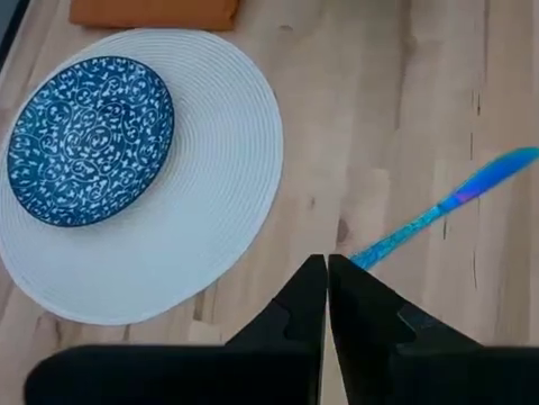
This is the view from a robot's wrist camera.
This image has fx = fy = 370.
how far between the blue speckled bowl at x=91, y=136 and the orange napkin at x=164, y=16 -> ~18.2 cm
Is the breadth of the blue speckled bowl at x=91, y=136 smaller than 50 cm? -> yes
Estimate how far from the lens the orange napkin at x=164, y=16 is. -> ~46.8 cm
